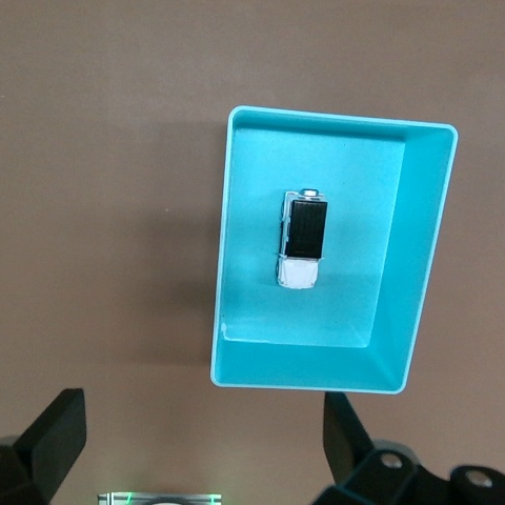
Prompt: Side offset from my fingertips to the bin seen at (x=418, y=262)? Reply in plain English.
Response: Around 22.9 centimeters to the right.

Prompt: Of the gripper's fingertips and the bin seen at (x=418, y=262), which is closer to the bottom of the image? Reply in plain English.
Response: The gripper's fingertips are closer to the bottom edge than the bin seen at (x=418, y=262).

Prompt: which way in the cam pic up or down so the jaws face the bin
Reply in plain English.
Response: Go up to aim at the bin.

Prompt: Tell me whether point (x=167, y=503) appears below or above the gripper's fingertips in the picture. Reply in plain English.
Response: In the picture, point (x=167, y=503) is below the gripper's fingertips.

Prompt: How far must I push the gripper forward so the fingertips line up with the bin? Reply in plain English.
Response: 31.5 centimeters.

